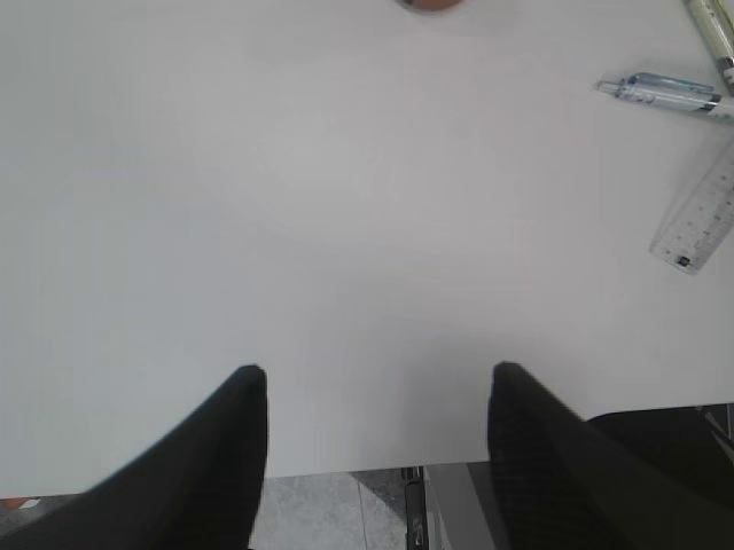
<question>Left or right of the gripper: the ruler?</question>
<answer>Right, judging by the image.</answer>
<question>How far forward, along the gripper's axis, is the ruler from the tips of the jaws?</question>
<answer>8.6 inches ahead.</answer>
